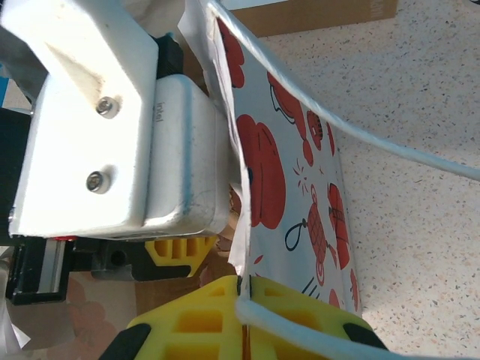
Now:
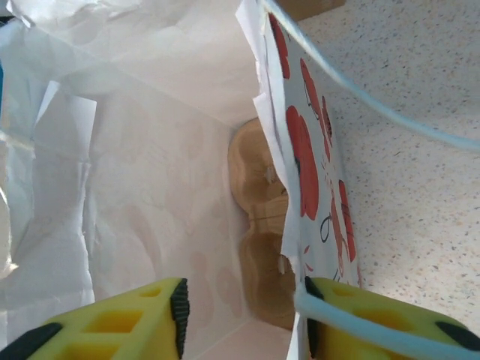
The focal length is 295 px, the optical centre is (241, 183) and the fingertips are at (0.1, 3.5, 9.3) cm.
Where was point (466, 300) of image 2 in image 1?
[459, 341]
